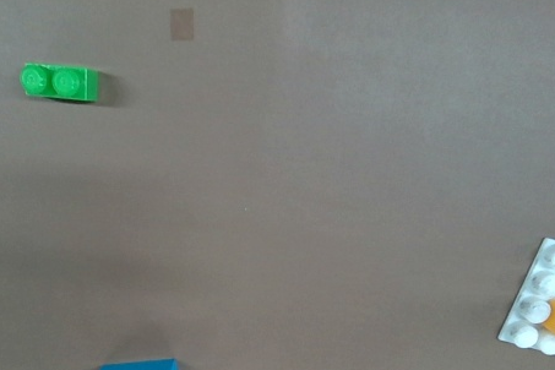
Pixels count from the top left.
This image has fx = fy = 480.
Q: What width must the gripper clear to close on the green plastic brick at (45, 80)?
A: Roughly 31 mm
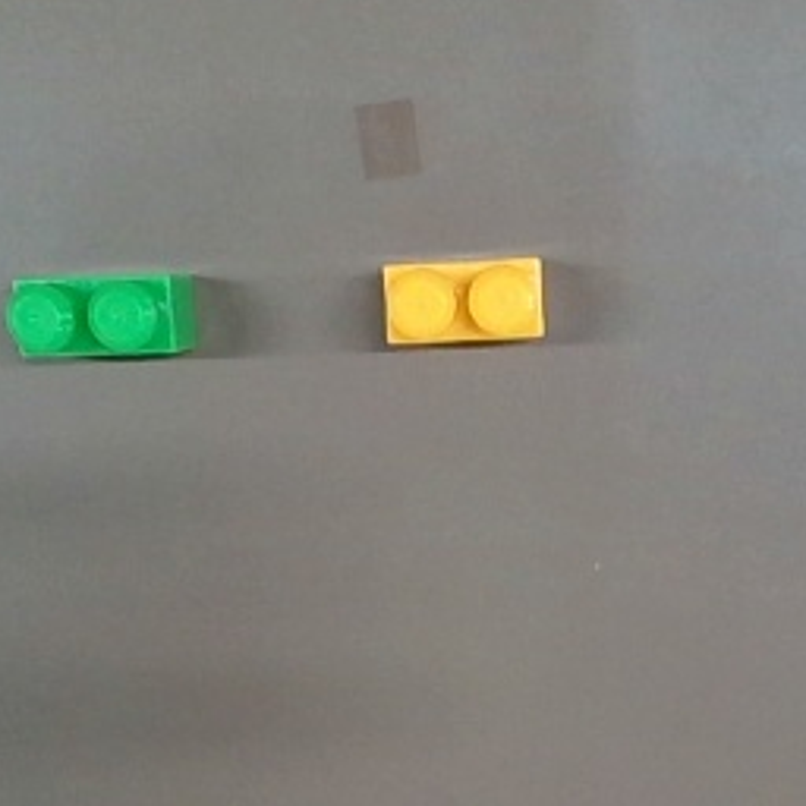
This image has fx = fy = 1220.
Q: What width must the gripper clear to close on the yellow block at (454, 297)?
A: Roughly 31 mm
